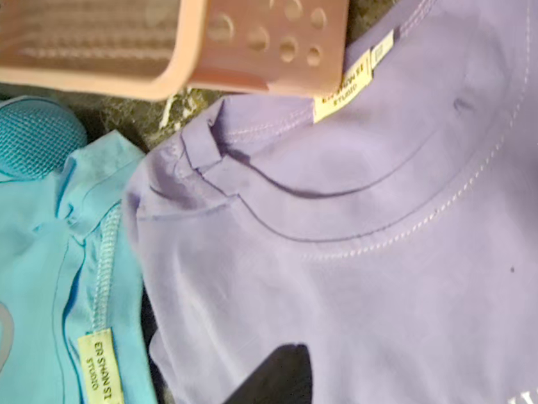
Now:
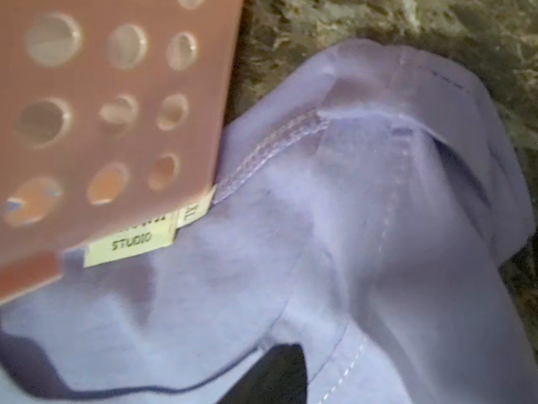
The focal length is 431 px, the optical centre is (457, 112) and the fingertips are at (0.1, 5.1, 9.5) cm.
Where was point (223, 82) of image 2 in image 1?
[344, 13]
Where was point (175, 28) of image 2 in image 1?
out of view
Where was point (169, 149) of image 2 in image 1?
[316, 43]
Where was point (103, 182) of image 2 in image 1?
[286, 46]
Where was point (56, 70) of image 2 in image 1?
out of view
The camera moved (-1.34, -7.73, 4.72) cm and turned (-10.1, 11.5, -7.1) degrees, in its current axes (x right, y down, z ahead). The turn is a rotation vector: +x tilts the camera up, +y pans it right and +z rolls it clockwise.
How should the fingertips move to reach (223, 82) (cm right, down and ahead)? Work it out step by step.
Match in image 1: (344, 13)
Lens distortion: small
Corrected for the turn = (344, 13) rotated by (10.1, -11.5, 7.1) degrees = (255, -104)
Disparity in y = -104 - 82 = -186 px
Pixels from centre = -104 - 112 = -216 px
Depth = (focal length * move down - pixels from centre * move ahead) / disparity = (431 * (-7.73) - (-216) * 4.72) / (-186) = (-3331.63 - (-1019.52)) / (-186) = -2312.11 / (-186) = 12.4 cm
Right of the camera = (x - centre x) * depth / focal length = (223 - 457) * 12.4 / 431 = -6.7 cm
Down from the camera = (y - centre y) * depth / focal length = (82 - 112) * 12.4 / 431 = -0.9 cm
Offset = (right, down, depth) - fingertips = (-6.7, -0.9, 12.4) - (0.1, 5.1, 9.5) = (-6.8, -6.0, 2.9) cm
Would the fingertips close on that exact spot? no
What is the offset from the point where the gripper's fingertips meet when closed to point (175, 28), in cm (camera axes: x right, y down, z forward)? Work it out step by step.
Match in image 1: out of view, so can't triangulate
Depth by eye: about 10.8 cm
Right of the camera = (x - centre x) * depth / focal length = (175 - 457) * 10.8 / 431 = -7.1 cm
Down from the camera = (y - centre y) * depth / focal length = (28 - 112) * 10.8 / 431 = -2.1 cm
Offset = (right, down, depth) - fingertips = (-7.1, -2.1, 10.8) - (0.1, 5.1, 9.5) = (-7.2, -7.2, 1.3) cm
Would the fingertips close on that exact spot? no
